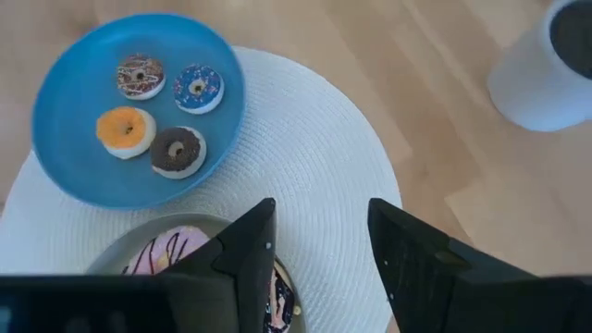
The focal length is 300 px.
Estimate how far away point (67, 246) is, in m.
0.270
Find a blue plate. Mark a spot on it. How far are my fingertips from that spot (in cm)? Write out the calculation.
Where the fingertips would meet: at (326, 217), depth ≈ 10.9 cm
Blue plate: at (64, 139), depth ≈ 29.1 cm
Ahead = object depth - fingertip depth = 29.1 - 10.9 = 18.2 cm
Right of the fingertips ≈ -24.0 cm
Down from the fingertips ≈ -4.5 cm
Distance = √(ahead² + right² + down²) = √(18.2² + (-24.0)² + (-4.5)²) = 30.5 cm
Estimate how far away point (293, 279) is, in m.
0.258
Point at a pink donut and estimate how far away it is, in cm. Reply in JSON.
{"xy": [176, 250], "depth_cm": 22.2}
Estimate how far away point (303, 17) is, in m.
0.337
